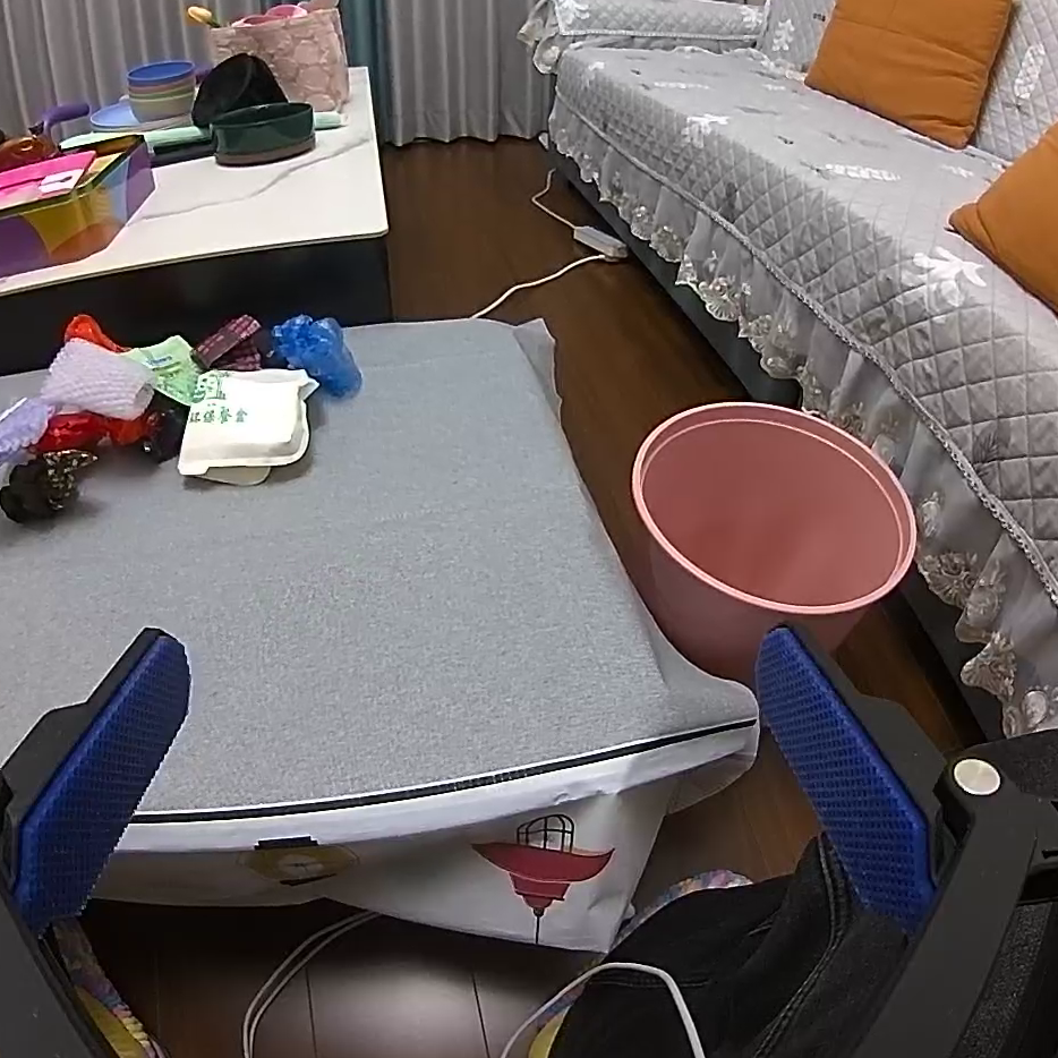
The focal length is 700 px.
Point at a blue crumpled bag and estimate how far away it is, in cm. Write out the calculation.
Pixel: (315, 349)
Endpoints: (295, 317), (330, 398)
Size in pixels = sqrt((330 - 295)^2 + (398 - 317)^2) = 88 px
Actual size ≈ 7.4 cm
Distance from the camera = focal length * actual size / size in pixels = 700 * 7.4 / 88 = 58.9 cm
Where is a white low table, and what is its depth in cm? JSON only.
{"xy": [247, 210], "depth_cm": 68.0}
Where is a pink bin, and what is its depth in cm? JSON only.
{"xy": [773, 522], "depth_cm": 66.4}
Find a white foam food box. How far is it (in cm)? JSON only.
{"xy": [247, 426], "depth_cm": 49.4}
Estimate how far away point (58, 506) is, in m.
0.464
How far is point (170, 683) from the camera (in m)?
0.102
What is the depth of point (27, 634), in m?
0.382
